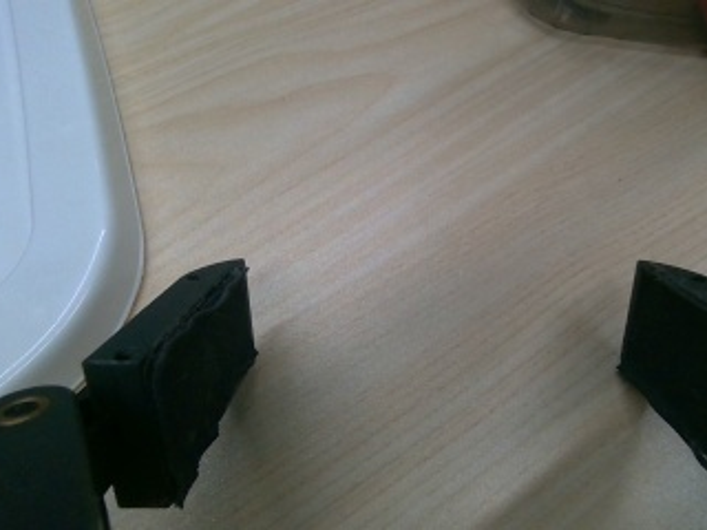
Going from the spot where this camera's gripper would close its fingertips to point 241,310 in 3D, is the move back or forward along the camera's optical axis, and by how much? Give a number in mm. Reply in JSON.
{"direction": "back", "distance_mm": 24}

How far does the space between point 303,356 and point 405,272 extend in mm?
31

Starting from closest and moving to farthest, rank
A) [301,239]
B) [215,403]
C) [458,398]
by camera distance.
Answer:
[215,403], [458,398], [301,239]

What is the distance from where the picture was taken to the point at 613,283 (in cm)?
11.0

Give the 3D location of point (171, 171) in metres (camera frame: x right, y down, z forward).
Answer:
(-0.049, -0.026, 0.136)

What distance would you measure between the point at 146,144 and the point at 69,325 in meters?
0.06

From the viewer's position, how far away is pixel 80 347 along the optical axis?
10.6cm

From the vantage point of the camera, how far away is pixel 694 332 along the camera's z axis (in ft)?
0.23

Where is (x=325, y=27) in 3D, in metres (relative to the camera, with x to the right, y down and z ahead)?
(-0.009, -0.078, 0.159)

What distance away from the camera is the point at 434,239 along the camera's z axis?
0.12m

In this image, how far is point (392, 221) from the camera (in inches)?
4.84

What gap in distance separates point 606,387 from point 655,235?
0.04m

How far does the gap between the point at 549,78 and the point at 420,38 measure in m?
0.04

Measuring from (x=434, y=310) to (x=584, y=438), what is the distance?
0.04 meters

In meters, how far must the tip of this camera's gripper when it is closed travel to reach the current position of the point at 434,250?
0.01

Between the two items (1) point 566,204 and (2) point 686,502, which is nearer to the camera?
(2) point 686,502

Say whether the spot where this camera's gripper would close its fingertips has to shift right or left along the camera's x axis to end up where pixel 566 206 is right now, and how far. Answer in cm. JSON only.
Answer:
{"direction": "right", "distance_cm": 3.6}

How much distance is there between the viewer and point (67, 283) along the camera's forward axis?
0.352 feet

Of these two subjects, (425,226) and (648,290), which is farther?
(425,226)

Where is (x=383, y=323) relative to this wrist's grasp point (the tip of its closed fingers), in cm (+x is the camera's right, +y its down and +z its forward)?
(-1.3, 0.6, -0.1)

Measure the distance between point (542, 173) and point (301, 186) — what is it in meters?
0.07

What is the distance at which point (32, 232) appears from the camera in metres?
0.12

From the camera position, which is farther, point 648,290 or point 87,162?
point 87,162

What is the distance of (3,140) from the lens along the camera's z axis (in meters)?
0.14

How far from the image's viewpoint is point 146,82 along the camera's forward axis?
0.500ft

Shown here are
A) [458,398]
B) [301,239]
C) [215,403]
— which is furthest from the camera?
[301,239]

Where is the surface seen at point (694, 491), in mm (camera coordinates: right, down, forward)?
(68, 45, 89)
